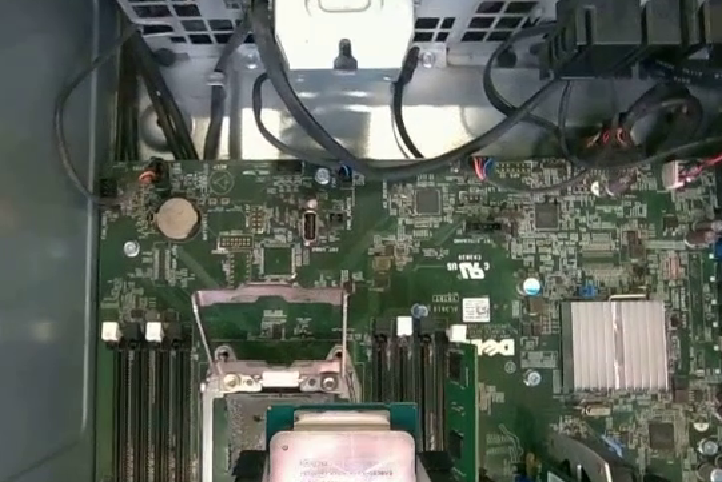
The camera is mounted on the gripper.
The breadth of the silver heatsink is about 1.9 inches.
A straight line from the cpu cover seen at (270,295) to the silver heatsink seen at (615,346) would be 6.4 inches long.
